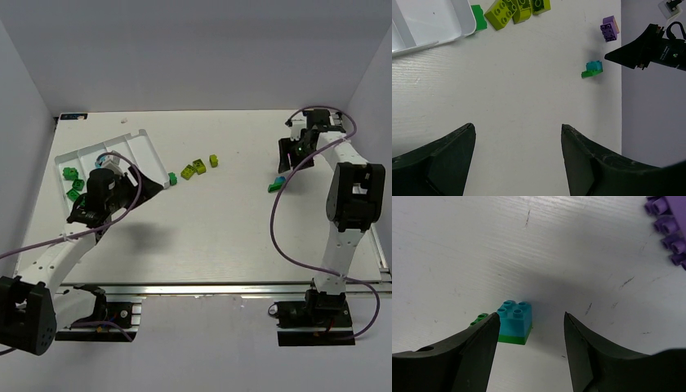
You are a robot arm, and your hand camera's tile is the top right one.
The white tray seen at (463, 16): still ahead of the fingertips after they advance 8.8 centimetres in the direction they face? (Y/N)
Y
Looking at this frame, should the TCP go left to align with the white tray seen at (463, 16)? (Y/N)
Y
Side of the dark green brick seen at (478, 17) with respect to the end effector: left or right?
left
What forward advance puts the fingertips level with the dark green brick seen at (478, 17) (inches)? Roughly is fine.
7
